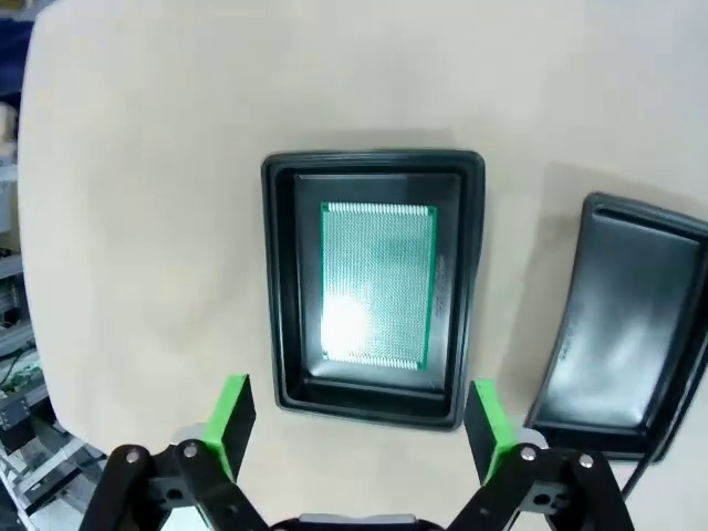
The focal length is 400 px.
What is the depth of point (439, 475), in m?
0.308
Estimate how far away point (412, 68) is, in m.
0.235
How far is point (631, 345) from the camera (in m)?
0.241
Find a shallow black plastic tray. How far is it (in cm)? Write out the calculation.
Location: (440, 179)
Edges: (269, 289), (472, 289)
Size in pixels = 472 − 269 = 203 px
Actual size ≈ 13.3 cm
Distance from the camera = focal length × actual size / size in pixels = 400 × 13.3 / 203 = 26.2 cm
